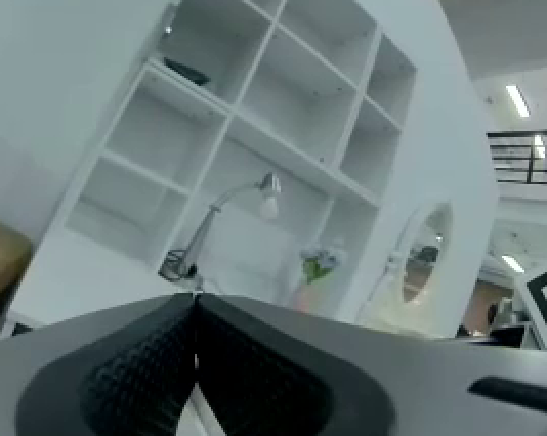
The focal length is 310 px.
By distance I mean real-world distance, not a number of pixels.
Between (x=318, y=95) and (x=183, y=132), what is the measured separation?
0.56 m

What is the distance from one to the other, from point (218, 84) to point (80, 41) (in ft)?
1.57

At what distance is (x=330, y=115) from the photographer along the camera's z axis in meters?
1.10

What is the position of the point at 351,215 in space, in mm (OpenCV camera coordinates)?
(310, -3, 1278)

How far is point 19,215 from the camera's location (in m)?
0.73

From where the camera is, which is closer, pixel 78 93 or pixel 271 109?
pixel 78 93

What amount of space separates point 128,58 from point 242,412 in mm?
999

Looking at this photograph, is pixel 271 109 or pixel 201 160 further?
pixel 271 109

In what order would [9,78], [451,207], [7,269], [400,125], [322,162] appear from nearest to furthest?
1. [7,269]
2. [9,78]
3. [322,162]
4. [400,125]
5. [451,207]

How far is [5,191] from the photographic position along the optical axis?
69.5 centimetres

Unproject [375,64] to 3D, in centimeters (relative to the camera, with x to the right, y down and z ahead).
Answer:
(47.1, -63.5, 124.6)

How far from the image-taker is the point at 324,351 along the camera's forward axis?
85mm

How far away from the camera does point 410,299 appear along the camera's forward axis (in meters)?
1.92

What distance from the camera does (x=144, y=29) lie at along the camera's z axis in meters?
0.81

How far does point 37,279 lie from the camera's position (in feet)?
1.41

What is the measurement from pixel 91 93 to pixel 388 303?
1716mm

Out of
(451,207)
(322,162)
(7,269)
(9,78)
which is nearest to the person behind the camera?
(7,269)

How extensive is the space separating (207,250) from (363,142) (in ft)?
2.61

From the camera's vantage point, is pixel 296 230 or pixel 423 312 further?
pixel 423 312

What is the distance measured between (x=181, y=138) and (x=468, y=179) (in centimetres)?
201.8

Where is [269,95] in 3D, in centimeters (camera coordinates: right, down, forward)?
(-0.2, -45.6, 110.8)

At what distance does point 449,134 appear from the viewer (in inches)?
74.29

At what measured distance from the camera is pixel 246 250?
1.20 metres
